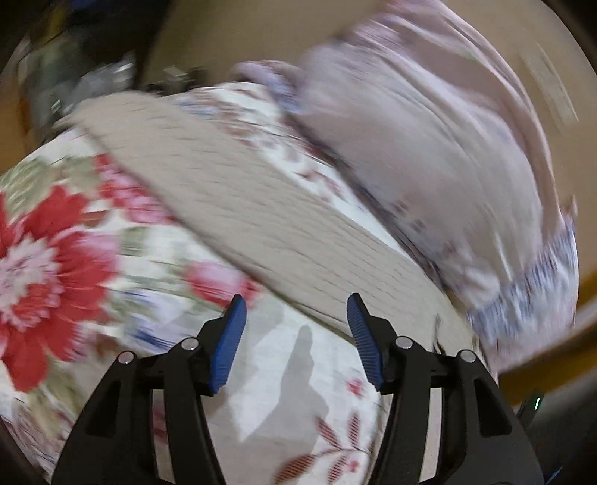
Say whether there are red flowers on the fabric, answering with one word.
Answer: Yes
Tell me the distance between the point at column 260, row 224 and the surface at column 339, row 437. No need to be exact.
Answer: Roughly 0.17 meters.
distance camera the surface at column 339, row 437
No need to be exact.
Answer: Roughly 0.12 meters.
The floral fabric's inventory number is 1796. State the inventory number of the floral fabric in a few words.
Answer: Inventory number 1796
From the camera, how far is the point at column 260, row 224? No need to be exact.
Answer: Roughly 0.17 meters.
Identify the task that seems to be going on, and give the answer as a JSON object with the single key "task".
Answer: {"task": "handling a beige cloth on a floral-covered surface"}
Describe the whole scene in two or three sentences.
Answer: A two-fingered black gripper with blue pads reaches over a surface covered in white fabric with red, pink and green floral patterns. A long strip of plain beige cloth lies across the fabric, and a bulky, pale pillow-like bundle rests behind it. The background is blurry, with a beige wall and some indistinct items at the upper left.
